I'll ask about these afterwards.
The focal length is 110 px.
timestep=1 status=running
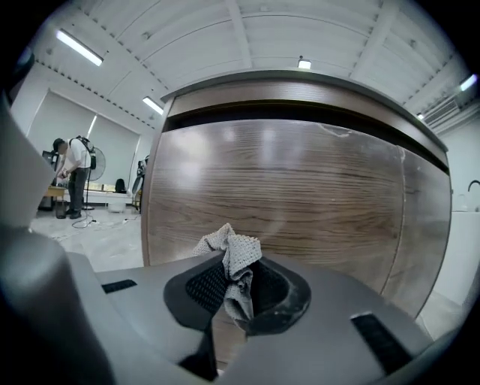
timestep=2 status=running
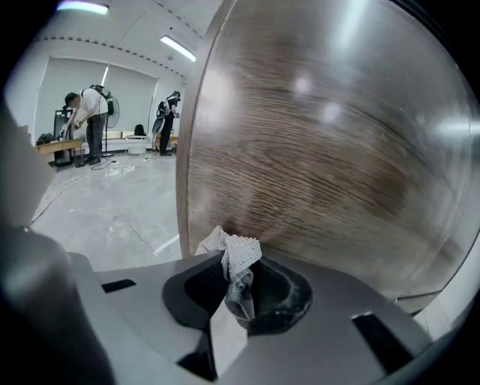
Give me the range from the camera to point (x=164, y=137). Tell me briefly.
In camera coordinates, point (x=164, y=137) has a depth of 7.4 feet.
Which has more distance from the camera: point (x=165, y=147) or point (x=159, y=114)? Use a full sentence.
Out of point (x=159, y=114) and point (x=165, y=147), the one further from the camera is point (x=165, y=147).
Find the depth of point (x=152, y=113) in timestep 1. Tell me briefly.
Point (x=152, y=113) in timestep 1 is at a depth of 8.0 feet.
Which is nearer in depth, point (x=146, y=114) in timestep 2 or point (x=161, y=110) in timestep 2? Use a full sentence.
Looking at point (x=146, y=114) in timestep 2 and point (x=161, y=110) in timestep 2, the camera sits closer to point (x=161, y=110) in timestep 2.
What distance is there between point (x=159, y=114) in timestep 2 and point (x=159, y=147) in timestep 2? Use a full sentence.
The Euclidean distance from point (x=159, y=114) in timestep 2 to point (x=159, y=147) in timestep 2 measures 2.6 feet.
